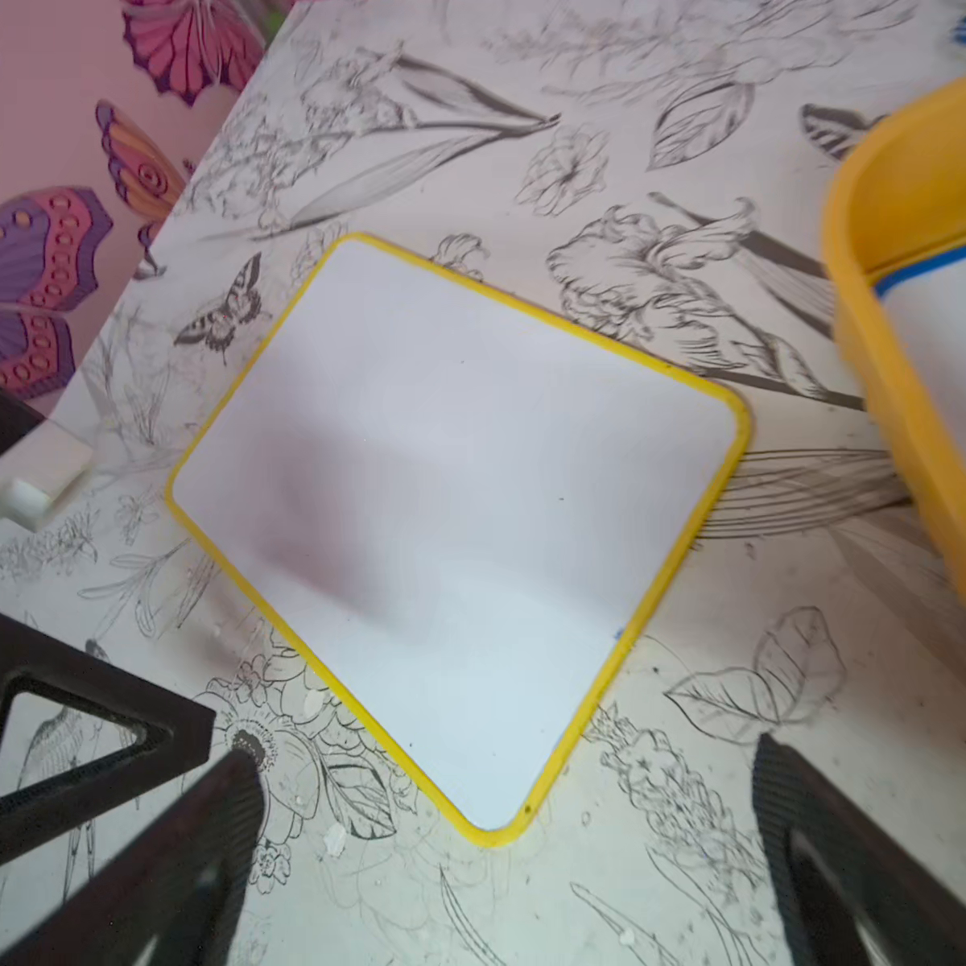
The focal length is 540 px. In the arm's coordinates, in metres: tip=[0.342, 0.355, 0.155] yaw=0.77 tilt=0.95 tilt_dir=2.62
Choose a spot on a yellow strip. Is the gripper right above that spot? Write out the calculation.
Yellow strip: pixel (489, 836)
Where the gripper would land: (636, 762)
Error right in the picture ≈ -0.063 m
Error up in the picture ≈ -0.027 m
Picture right, in the arm's axes = (cos(yaw), sin(yaw)) = (cos(0.77), sin(0.77)) = (0.718, 0.696)
Picture up, in the arm's axes = (-sin(yaw), cos(yaw)) = (-0.696, 0.718)
Move = error right × picture right + error up × picture up = -0.063 × (0.718, 0.696) + (-0.027) × (-0.696, 0.718) = (-0.026, -0.063) m
Target = tip + move = (0.342, 0.355) + (-0.026, -0.063) = (0.316, 0.292) m
Distance to move = √((-0.026)² + (-0.063)²) = 0.068 m
Lined up (within 0.02 m)? 0.068 ≥ 0.02, so no
